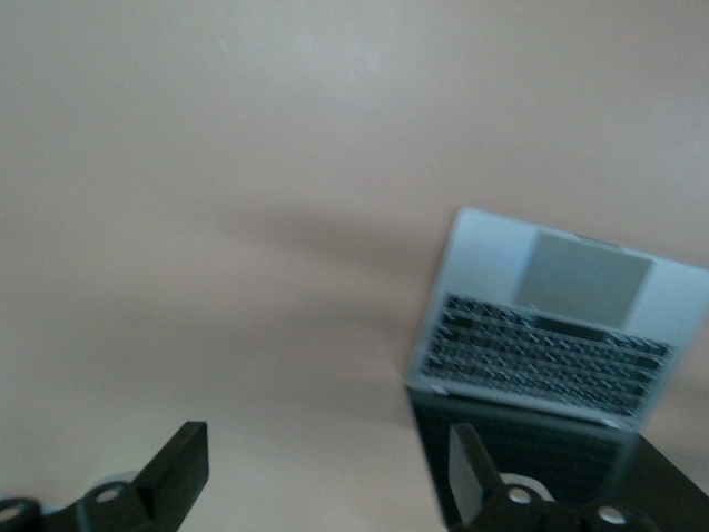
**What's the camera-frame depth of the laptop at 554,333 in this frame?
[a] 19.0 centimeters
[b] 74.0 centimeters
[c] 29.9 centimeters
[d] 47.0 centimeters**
d

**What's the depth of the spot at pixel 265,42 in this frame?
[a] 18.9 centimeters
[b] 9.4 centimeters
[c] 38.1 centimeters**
c

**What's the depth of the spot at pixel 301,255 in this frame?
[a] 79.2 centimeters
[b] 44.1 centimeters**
b

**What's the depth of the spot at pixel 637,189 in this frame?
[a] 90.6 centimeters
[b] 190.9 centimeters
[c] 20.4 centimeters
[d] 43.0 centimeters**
d

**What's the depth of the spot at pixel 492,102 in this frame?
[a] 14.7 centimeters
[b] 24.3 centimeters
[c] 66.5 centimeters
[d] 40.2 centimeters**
d

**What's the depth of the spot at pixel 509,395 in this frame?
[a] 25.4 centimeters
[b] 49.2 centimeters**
b

